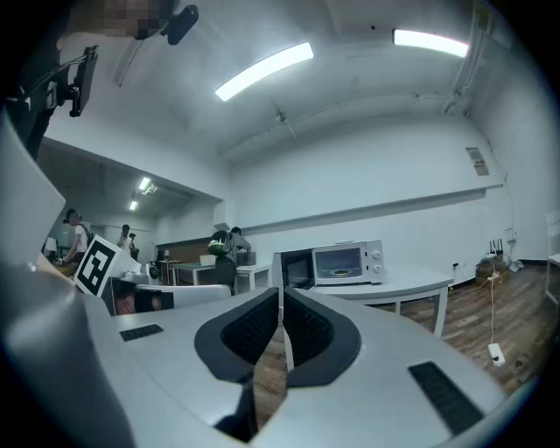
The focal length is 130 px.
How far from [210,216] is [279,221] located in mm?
1737

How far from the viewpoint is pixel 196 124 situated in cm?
178.5

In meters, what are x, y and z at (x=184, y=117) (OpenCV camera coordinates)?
(-1.648, -1.810, 1.583)

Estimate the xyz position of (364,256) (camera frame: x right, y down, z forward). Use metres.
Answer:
(0.481, 0.190, 0.681)

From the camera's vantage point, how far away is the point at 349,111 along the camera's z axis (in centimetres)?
166.1

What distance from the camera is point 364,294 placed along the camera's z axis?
1.787 feet

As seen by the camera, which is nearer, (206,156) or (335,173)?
(335,173)

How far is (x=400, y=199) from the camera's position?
1.42 metres

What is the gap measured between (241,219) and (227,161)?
141.4cm

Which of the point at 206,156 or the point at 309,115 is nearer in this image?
the point at 309,115

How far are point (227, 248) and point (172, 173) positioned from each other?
1.44m

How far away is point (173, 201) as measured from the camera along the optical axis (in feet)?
12.53

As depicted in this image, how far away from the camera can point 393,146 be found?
148.9 centimetres

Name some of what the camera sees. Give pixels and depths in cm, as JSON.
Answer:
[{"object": "microwave", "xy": [343, 262], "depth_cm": 94.5}]

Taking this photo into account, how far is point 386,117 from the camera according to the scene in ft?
5.05

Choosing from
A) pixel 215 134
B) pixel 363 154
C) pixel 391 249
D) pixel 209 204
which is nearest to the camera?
pixel 391 249

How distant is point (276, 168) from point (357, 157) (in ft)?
4.50

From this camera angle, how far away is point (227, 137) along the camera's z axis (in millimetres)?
2233
